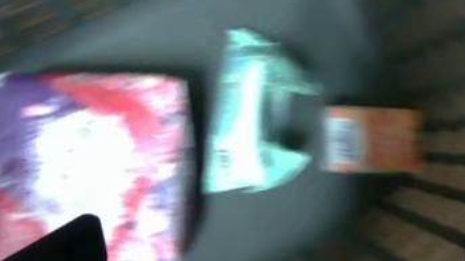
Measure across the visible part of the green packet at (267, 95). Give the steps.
Actual span ≈ 12.3 cm
Edges: (252, 191), (276, 43)
Span in pixels = sqrt((276 - 252)^2 + (191 - 43)^2) = 150 px
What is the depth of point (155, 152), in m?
0.286
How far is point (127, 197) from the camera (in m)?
0.276
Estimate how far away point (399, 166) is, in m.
0.349
